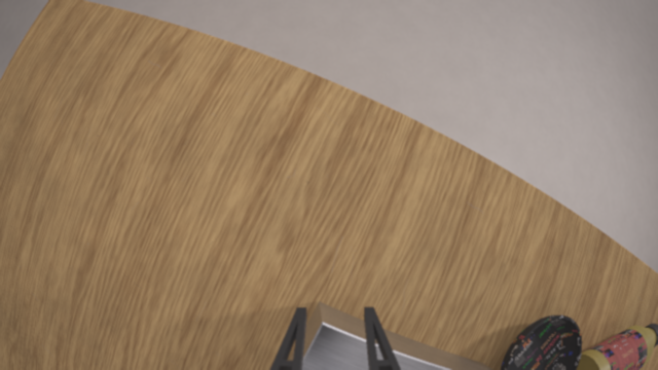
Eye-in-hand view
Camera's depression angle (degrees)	81°
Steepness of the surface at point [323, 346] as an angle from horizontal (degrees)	0°
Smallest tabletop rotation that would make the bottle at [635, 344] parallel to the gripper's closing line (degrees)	2°
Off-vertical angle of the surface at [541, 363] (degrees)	90°
